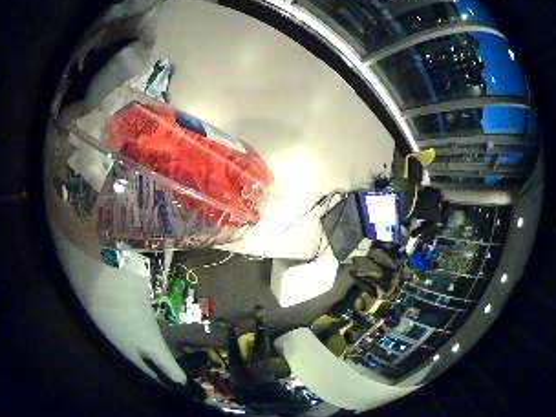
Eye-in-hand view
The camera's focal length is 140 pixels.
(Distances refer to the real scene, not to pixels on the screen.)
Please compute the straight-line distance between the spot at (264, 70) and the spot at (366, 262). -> 184.0 cm
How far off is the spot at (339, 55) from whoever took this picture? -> 77.8 cm
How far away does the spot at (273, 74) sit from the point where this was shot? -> 36.0 cm
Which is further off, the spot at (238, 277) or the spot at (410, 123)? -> the spot at (410, 123)
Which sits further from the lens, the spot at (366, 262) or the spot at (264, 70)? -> the spot at (366, 262)
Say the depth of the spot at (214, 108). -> 34.0 cm
